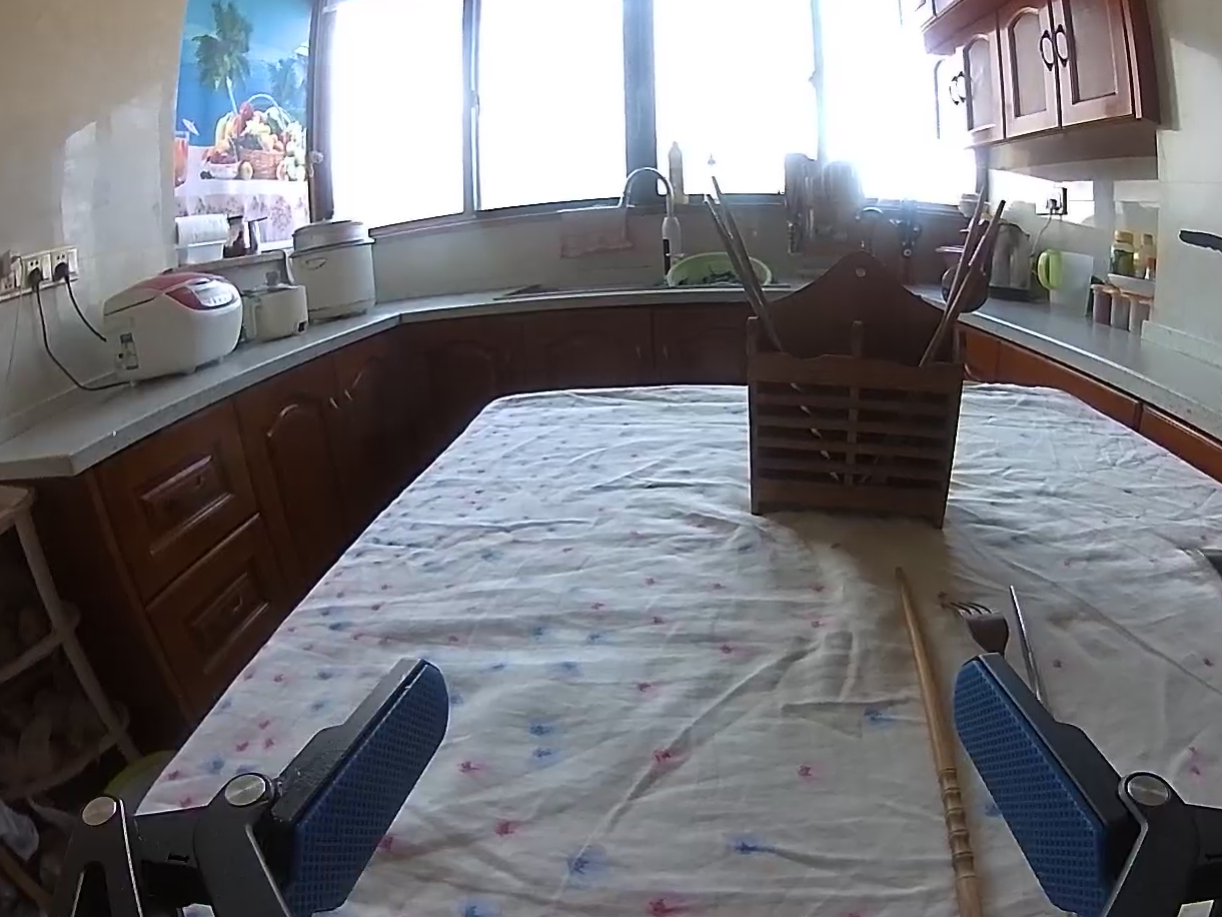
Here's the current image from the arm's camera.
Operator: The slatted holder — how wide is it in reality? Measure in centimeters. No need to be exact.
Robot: 14 centimeters.
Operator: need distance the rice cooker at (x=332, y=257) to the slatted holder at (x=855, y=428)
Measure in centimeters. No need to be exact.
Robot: 170 centimeters.
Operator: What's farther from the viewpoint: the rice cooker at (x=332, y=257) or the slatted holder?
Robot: The rice cooker.
